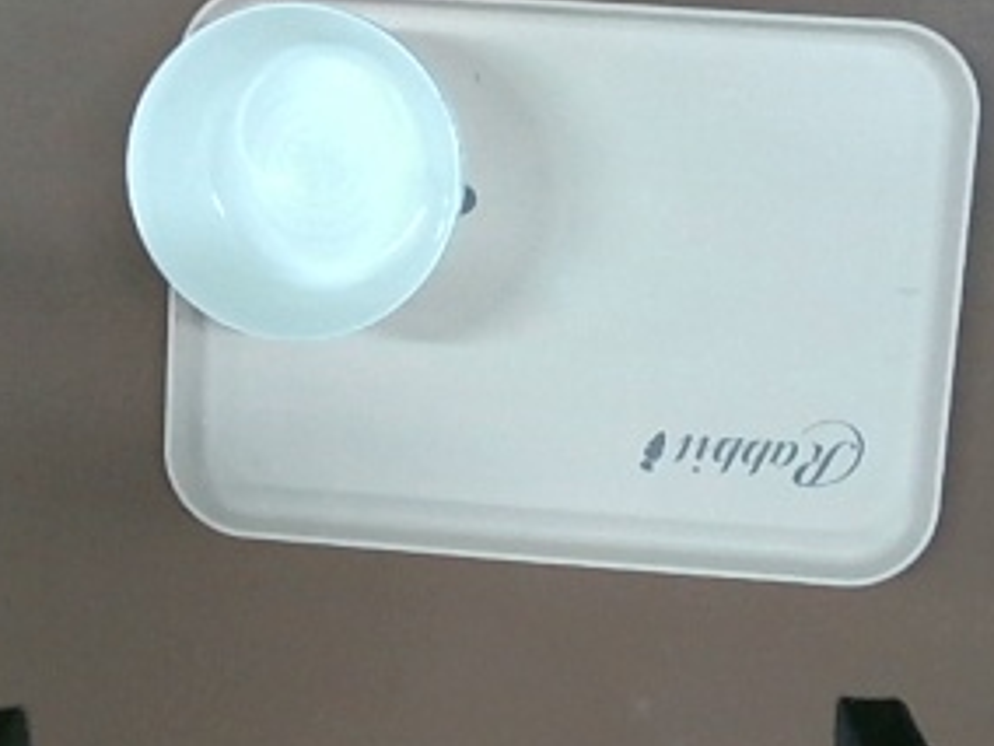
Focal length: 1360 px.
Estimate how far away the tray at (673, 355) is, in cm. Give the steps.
True size ≈ 22.1 cm
Edges: (549, 563), (589, 4)
Apparent size = √((589 - 549)² + (563 - 4)²) = 560 px
Distance = focal length × true size / apparent size = 1360 × 22.1 / 560 = 53.7 cm
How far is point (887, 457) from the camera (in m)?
0.530
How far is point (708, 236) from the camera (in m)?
0.526
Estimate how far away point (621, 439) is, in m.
0.536
